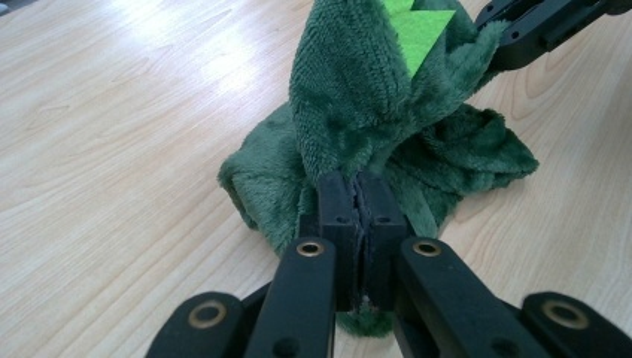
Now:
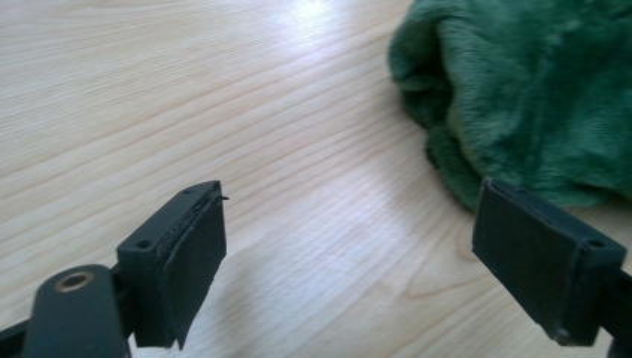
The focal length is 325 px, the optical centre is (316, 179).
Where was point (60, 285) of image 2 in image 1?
on the gripper
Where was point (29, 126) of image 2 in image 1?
out of view
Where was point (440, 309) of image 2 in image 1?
out of view
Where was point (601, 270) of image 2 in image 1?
on the gripper
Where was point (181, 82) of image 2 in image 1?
[75, 284]
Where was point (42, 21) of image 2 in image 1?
out of view
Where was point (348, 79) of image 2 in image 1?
[234, 225]
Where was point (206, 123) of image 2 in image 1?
[107, 325]
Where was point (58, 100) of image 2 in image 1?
out of view
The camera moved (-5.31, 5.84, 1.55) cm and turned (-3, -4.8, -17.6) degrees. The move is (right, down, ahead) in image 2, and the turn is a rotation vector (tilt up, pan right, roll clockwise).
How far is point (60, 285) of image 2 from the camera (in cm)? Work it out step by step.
In image 1: it moves with the camera, so can't triangulate
Depth by eye ≈ 5.9 cm
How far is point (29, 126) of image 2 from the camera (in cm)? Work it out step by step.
In image 1: out of view, so can't triangulate
Depth by eye ≈ 14.9 cm
